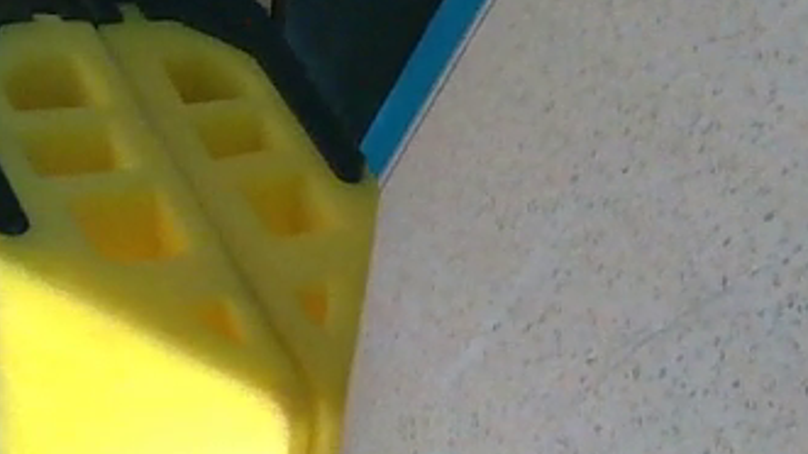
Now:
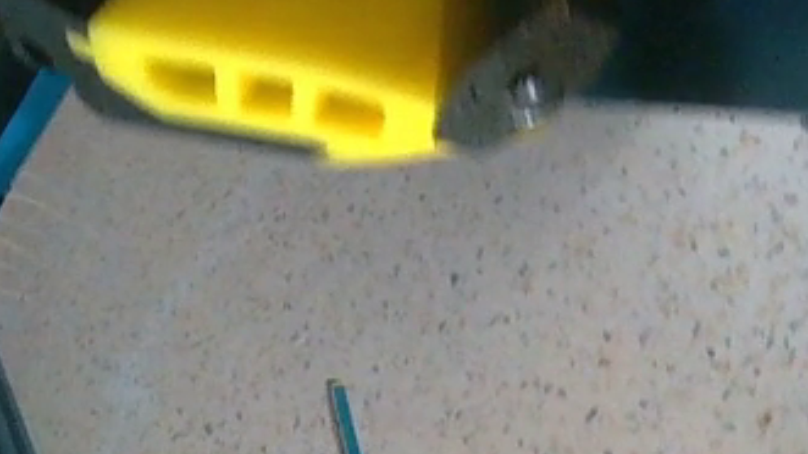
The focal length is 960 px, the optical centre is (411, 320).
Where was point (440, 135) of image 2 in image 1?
moved
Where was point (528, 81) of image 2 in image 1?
moved
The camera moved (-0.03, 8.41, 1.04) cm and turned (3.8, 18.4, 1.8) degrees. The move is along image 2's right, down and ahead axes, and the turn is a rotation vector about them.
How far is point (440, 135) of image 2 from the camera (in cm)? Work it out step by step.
In image 1: it moved, so can't triangulate
Depth ≈ 12.2 cm
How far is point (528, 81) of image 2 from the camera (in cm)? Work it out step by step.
In image 1: it moved, so can't triangulate
Depth ≈ 10.9 cm
